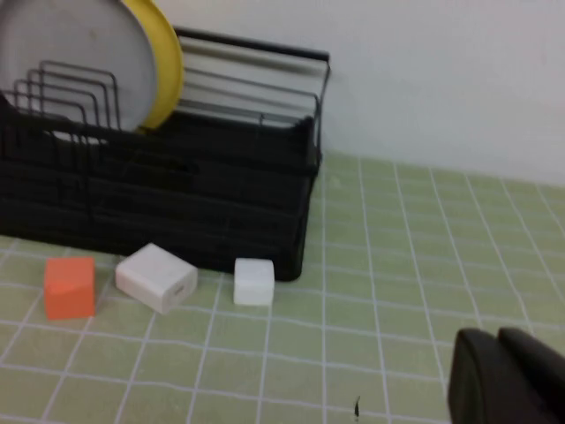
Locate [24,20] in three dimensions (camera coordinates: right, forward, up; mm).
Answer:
(-279, 587, 221)

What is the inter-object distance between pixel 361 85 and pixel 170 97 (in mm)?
250

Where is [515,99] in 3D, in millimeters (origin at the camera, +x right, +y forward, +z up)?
(309, 713, 164)

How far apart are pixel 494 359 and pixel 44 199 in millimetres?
501

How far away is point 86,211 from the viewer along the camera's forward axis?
1.648 ft

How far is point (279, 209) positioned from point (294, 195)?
0.123ft

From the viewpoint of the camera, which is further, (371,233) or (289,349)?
(371,233)

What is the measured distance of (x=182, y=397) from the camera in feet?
1.334

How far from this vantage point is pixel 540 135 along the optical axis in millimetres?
741

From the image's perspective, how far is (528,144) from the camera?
0.750 meters

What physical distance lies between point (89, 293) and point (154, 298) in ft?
0.170

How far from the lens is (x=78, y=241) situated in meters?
0.509

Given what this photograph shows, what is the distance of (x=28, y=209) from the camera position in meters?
0.500

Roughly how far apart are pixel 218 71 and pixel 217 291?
342mm

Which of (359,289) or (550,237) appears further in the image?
(550,237)

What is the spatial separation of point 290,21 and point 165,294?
1.287 feet

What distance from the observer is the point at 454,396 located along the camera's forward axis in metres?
0.115

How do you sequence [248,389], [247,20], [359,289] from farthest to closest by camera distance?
[247,20], [359,289], [248,389]

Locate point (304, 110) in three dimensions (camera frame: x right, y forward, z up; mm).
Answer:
(32, 739, 156)

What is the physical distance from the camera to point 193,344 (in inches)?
17.61

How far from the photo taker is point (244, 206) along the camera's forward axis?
0.586 m

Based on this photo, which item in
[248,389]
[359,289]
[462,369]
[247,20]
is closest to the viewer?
[462,369]
